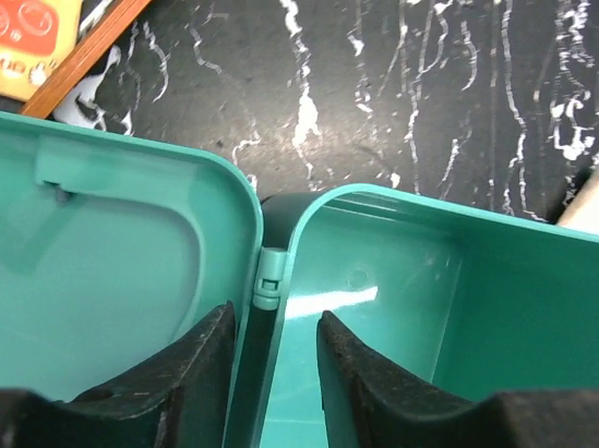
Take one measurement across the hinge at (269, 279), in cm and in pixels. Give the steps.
Real span ≈ 2.0 cm
Opposite edges: (264, 310), (275, 248)
Span in pixels = √((275 − 264)² + (310 − 248)²) = 63 px
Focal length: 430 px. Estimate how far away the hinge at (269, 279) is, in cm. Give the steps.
Distance from the camera = focal length × real span ÷ span in pixels = 430 × 2.0 ÷ 63 = 13.7 cm
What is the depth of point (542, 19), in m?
0.270
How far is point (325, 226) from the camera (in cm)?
25.9
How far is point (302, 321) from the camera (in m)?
0.268
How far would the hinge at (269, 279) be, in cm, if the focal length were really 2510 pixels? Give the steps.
Distance from the camera = focal length × real span ÷ span in pixels = 2510 × 2.0 ÷ 63 = 79.7 cm
